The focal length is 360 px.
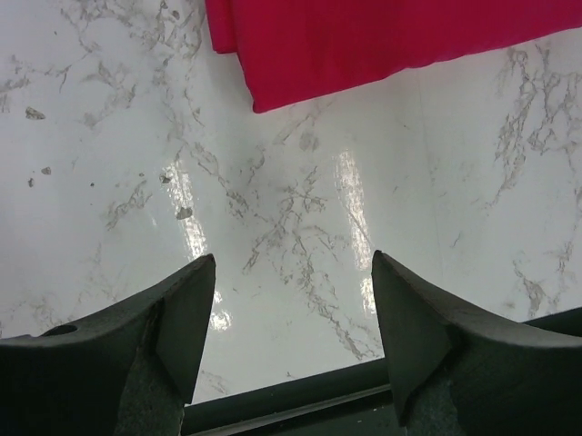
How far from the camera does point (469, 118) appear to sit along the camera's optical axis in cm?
23.9

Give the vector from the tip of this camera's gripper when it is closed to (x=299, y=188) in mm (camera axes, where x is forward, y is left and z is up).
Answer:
(87, -4, 39)

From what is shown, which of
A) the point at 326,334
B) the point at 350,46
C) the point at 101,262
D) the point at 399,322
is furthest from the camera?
the point at 326,334

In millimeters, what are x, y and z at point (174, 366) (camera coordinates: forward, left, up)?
(99, 34, -41)

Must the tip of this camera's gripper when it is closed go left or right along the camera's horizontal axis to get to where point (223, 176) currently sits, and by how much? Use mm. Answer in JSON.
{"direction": "left", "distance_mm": 45}

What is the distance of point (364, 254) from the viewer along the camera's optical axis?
250 millimetres

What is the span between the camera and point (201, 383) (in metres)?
0.256

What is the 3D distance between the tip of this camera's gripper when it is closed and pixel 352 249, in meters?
0.107

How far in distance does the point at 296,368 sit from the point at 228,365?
0.161 feet

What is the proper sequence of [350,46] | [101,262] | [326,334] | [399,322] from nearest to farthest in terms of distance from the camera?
[399,322]
[350,46]
[101,262]
[326,334]

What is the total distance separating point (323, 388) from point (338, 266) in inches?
3.88

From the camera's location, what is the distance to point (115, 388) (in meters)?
0.068

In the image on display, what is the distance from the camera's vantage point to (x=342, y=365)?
266 millimetres

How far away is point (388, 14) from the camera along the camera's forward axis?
0.645ft

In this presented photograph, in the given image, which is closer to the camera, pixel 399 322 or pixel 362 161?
pixel 399 322

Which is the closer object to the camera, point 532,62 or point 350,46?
point 350,46

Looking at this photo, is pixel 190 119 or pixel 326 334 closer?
pixel 190 119

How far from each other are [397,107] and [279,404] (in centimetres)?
23.1

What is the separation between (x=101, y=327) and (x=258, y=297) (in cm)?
17.5

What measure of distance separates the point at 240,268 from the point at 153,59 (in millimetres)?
141

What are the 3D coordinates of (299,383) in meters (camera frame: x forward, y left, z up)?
(0.266, -0.003, -0.123)

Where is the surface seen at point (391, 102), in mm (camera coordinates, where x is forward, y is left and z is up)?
(232, -62, 77)

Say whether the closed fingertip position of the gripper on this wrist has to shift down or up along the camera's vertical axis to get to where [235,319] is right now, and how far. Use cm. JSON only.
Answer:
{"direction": "down", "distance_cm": 5.1}

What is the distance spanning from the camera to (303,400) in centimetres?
27.1

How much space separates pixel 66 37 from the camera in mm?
204

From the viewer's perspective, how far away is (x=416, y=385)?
0.096 m

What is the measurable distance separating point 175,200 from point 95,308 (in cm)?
9.2
